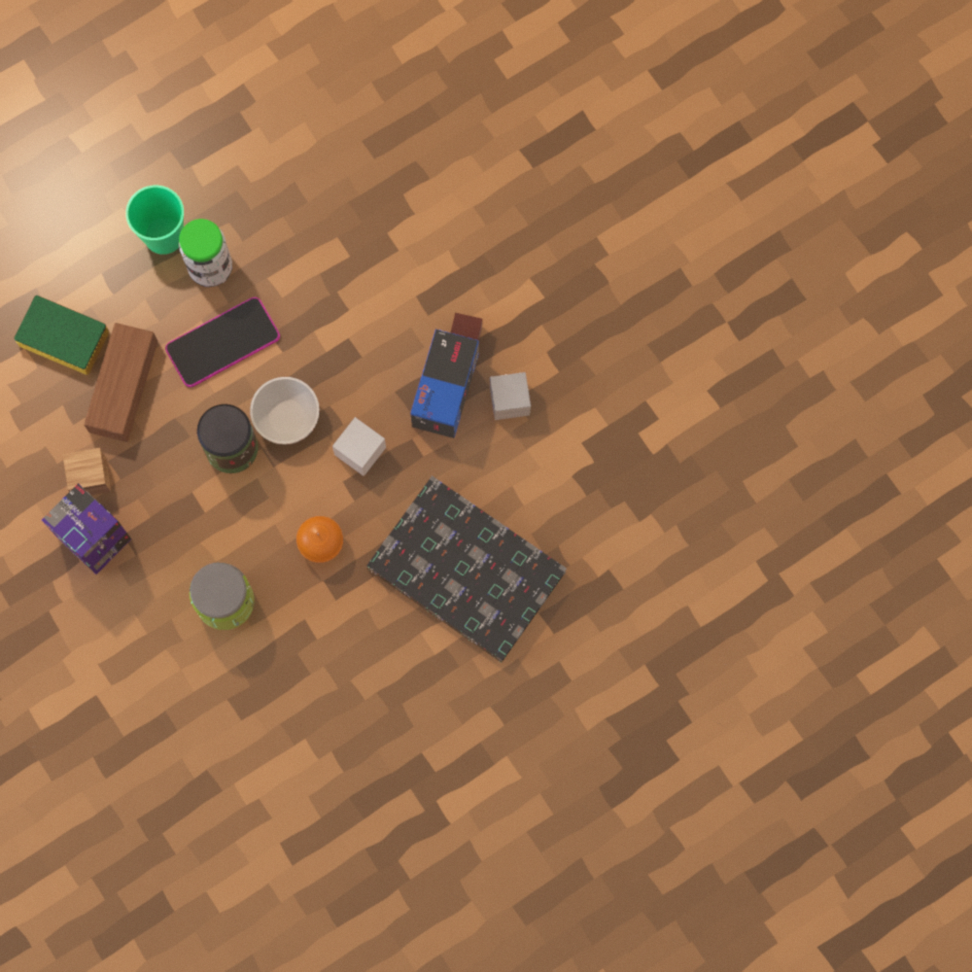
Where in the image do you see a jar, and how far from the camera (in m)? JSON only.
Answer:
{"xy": [222, 596], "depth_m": 2.971}

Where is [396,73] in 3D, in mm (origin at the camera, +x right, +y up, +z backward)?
(-132, 604, -3242)

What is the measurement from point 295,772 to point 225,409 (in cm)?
50.3

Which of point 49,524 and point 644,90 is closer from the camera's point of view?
point 49,524

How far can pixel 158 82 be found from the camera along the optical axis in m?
3.235

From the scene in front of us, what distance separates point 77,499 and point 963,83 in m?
1.417

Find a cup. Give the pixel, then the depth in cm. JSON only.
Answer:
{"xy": [156, 218], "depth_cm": 318.1}

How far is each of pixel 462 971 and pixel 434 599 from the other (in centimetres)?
50.2

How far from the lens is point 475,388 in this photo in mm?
3137

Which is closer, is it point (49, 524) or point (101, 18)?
point (49, 524)

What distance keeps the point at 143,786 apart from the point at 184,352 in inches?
24.13

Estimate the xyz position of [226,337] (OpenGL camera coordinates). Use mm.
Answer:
(-368, 210, -3141)

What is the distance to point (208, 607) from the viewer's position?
116.84 inches

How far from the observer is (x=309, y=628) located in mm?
3058

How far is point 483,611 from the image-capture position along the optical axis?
119.69 inches

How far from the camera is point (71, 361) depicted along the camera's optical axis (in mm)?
3104

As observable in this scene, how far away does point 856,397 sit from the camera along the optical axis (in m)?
3.139

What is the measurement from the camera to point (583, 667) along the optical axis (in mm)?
3049
